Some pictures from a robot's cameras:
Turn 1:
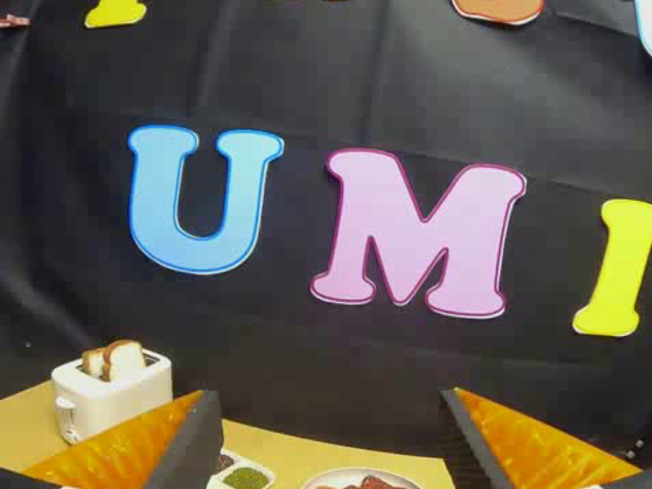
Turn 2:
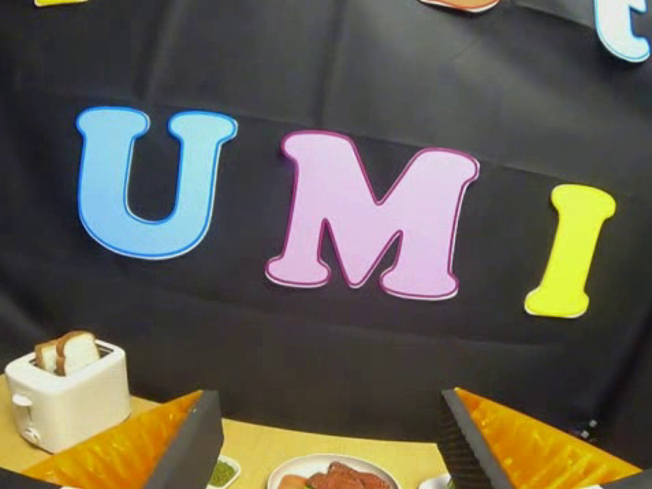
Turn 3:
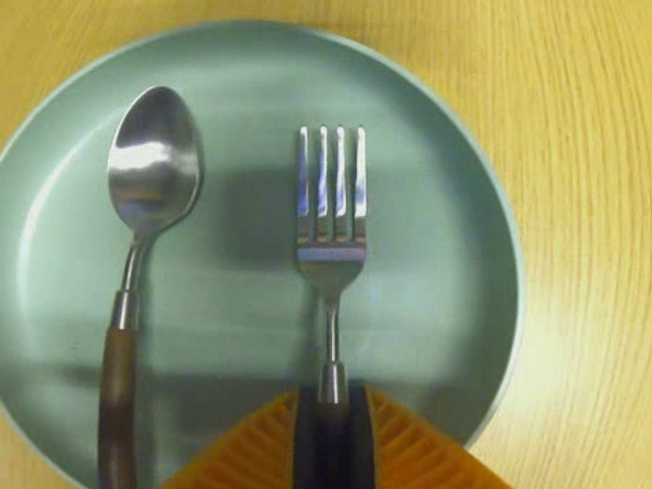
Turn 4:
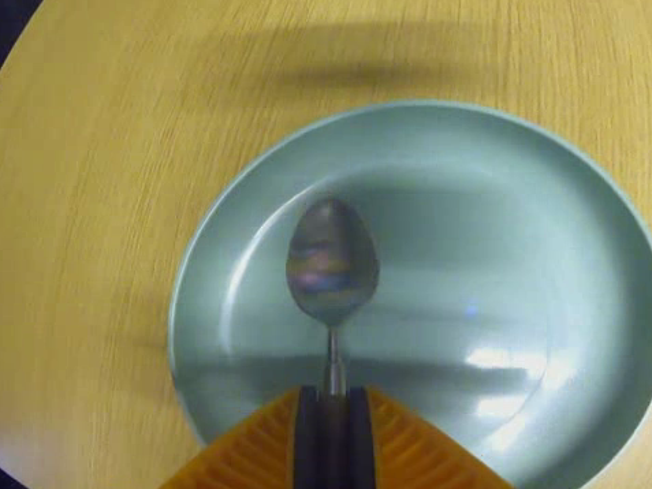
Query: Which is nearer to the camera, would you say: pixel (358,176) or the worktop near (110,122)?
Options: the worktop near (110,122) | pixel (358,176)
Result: pixel (358,176)
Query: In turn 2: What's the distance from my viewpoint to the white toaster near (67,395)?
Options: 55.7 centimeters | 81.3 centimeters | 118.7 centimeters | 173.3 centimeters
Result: 55.7 centimeters
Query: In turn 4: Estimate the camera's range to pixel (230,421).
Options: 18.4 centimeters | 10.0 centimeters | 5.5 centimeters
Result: 18.4 centimeters
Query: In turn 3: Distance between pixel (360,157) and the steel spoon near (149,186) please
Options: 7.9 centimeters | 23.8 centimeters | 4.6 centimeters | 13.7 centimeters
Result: 7.9 centimeters
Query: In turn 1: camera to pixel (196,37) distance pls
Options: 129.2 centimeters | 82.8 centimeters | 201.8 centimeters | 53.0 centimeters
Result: 82.8 centimeters
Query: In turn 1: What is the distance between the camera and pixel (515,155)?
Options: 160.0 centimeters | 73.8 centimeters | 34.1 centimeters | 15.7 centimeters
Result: 73.8 centimeters
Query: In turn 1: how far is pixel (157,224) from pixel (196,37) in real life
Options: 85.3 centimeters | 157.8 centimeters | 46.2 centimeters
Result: 46.2 centimeters
